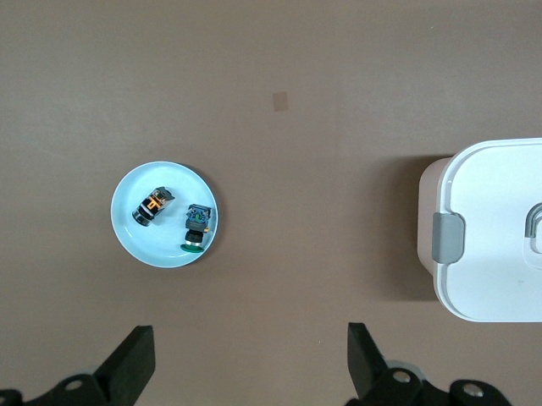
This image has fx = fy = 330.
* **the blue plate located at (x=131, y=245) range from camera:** 0.582 m
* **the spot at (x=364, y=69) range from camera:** 0.529 m
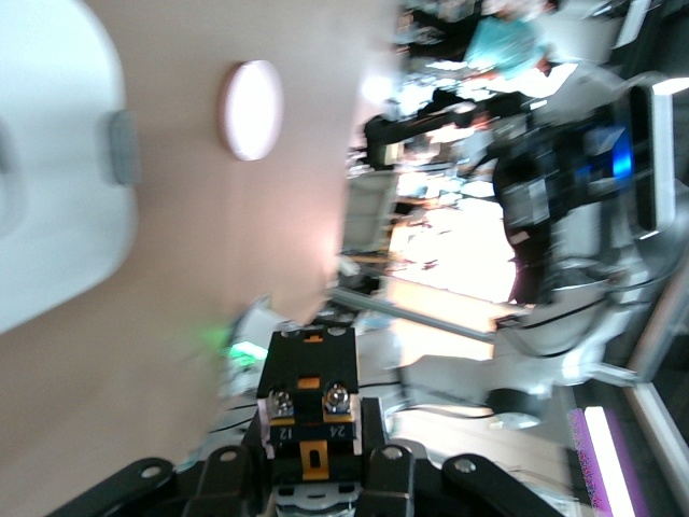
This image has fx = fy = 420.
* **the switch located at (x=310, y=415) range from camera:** 0.127 m
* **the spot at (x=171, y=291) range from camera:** 0.735 m
